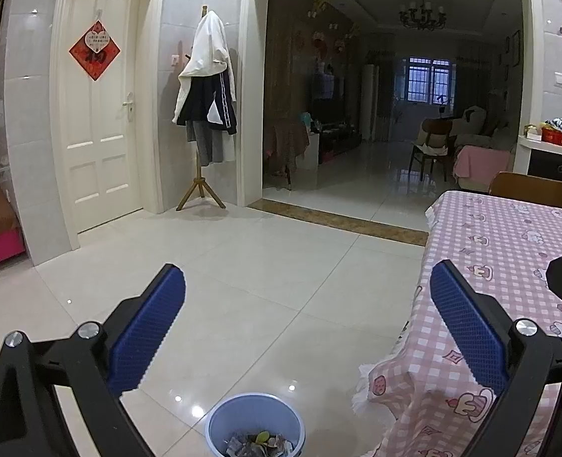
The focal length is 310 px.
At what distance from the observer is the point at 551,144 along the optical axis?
1.153 metres

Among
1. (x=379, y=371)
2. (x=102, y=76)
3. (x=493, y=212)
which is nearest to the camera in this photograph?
(x=379, y=371)

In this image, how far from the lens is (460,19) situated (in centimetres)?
360.4

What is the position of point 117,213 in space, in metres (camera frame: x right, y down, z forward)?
(-1.424, -0.078, 2.429)

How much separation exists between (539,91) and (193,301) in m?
2.399

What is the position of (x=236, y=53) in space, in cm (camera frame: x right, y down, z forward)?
(-40.2, -142.7, 224.9)

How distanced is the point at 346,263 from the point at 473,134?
4.581 meters

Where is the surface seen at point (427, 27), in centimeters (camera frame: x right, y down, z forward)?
(224.3, -303.9, 360.9)

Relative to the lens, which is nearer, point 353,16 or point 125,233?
point 125,233

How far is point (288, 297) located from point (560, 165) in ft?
5.538

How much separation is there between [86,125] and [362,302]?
2259 millimetres

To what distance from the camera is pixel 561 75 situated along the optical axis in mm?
1143

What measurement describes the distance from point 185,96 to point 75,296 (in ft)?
5.204

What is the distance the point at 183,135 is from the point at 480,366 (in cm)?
280.0

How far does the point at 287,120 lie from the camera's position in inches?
119.50

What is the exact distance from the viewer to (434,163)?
3801mm

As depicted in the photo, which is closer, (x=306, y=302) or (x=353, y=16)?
(x=306, y=302)

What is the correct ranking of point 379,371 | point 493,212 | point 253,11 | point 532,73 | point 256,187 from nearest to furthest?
point 379,371, point 493,212, point 532,73, point 253,11, point 256,187

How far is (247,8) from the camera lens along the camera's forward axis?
2.071 metres

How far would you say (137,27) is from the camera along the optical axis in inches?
77.36

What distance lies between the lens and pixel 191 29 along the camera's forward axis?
7.343ft

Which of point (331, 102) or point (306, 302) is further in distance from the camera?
point (331, 102)

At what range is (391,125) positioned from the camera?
18.364 ft
